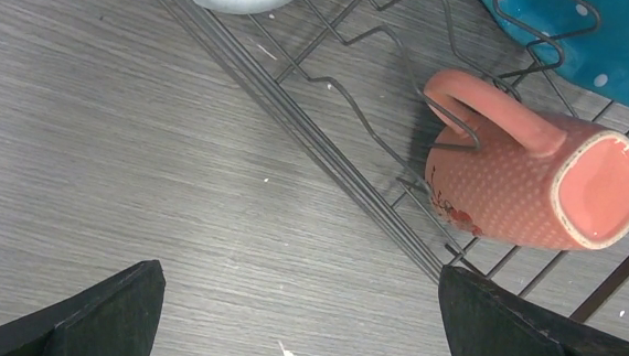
**Question:** Is the spot at (291,225) further back in the scene than the spot at (619,280)? (Y/N)
**Answer:** N

**Question:** depth check: the spot at (370,153) beyond the spot at (622,183)? (Y/N)
**Answer:** Y

**Question:** If I drew a straight line from the spot at (277,311) to the spot at (95,174), how long would it be, in centimetres? Digits only.
**Answer:** 14.8

**Question:** I'd like the distance from the camera to the spot at (80,129). I need it in centimetres. Digits only.
**Answer:** 28.6

